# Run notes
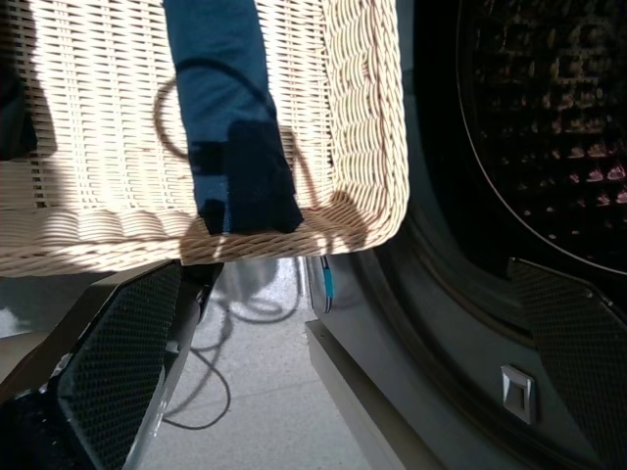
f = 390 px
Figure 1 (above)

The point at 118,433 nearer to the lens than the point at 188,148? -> yes
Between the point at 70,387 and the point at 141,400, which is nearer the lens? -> point at 70,387
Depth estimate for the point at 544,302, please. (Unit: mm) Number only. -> 94
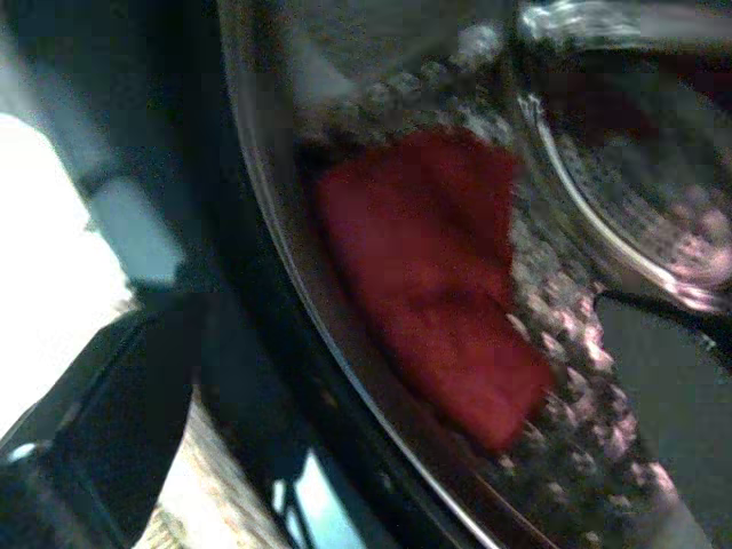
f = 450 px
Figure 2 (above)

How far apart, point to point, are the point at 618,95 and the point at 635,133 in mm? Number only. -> 28
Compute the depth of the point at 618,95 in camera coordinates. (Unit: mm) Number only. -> 298
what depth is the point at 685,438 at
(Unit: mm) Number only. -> 81
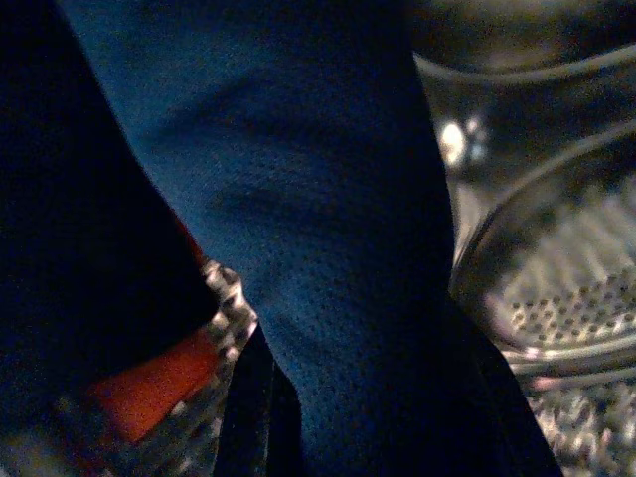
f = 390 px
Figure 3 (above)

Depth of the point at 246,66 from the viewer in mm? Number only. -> 77
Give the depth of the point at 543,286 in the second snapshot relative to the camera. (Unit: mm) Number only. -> 293
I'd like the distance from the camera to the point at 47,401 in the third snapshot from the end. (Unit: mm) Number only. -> 55
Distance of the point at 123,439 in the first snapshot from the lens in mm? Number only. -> 73
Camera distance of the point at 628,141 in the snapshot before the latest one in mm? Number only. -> 304
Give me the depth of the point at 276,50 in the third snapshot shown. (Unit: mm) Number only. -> 76
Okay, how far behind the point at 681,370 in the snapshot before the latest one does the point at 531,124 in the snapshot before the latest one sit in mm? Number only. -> 229
